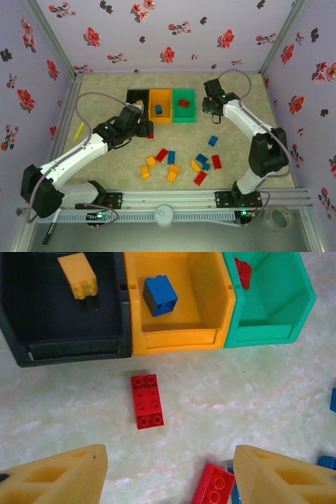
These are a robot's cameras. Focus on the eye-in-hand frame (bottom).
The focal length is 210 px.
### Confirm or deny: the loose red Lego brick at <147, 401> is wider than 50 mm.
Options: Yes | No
No

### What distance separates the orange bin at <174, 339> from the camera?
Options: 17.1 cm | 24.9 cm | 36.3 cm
24.9 cm

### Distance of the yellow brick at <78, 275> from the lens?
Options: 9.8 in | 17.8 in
9.8 in

